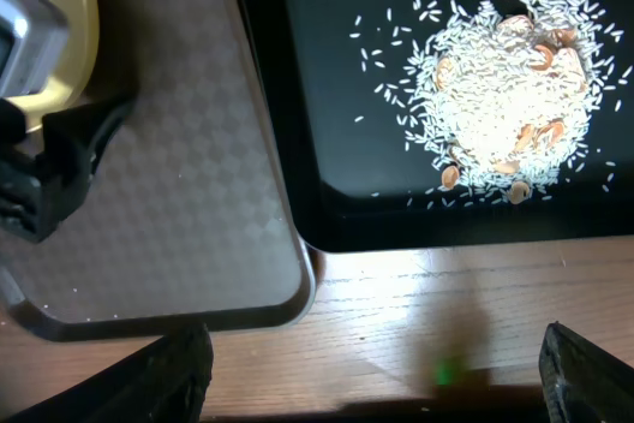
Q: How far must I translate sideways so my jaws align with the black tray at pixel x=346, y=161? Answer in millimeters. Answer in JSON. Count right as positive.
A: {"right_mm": -18}
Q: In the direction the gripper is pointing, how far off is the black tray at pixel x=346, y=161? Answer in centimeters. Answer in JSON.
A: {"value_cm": 18.4}
